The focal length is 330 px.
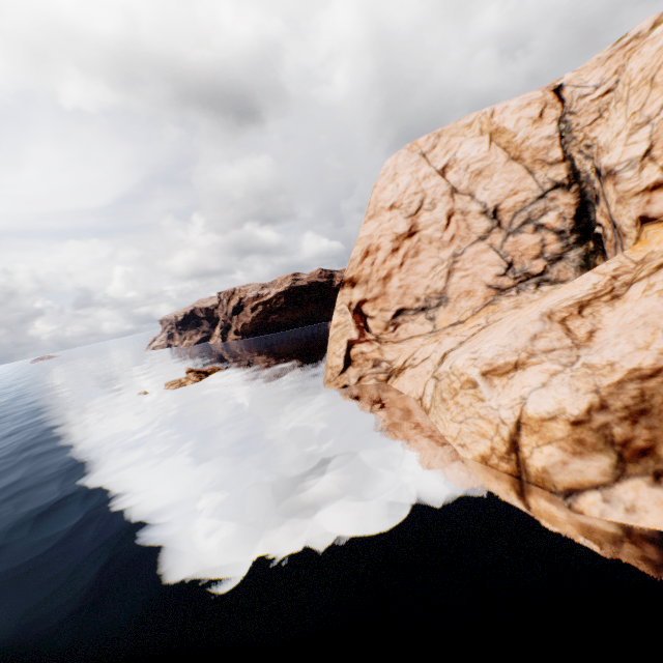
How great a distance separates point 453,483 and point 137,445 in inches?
1121

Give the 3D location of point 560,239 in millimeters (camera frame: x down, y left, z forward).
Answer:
(-8893, -22258, 32156)

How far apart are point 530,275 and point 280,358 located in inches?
1531

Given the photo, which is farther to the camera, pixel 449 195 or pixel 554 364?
pixel 449 195

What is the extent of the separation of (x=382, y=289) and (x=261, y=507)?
3068 centimetres

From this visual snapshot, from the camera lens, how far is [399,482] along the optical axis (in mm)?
17547

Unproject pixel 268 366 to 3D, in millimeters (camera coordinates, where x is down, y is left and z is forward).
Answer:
(5588, 10091, 53375)

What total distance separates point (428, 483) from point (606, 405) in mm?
8612

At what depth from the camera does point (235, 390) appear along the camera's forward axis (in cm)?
4322

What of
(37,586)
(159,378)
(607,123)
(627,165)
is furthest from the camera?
(159,378)

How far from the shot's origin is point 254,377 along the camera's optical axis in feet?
157

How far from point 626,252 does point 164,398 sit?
51.6 metres

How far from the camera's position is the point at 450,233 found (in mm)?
39750

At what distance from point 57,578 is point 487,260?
41160 millimetres

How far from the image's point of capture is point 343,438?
23.7 meters

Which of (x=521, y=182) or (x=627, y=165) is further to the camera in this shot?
(x=521, y=182)

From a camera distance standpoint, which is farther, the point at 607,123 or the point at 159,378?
the point at 159,378

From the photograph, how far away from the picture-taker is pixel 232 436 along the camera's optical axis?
2839 centimetres

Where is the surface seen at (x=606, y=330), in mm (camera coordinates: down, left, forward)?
(-26, -13807, 16641)

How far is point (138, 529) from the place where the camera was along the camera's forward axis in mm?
18359

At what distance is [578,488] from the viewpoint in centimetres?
1371

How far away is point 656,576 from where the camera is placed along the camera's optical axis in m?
10.3

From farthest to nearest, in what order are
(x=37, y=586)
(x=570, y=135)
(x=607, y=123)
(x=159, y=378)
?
(x=159, y=378)
(x=570, y=135)
(x=607, y=123)
(x=37, y=586)
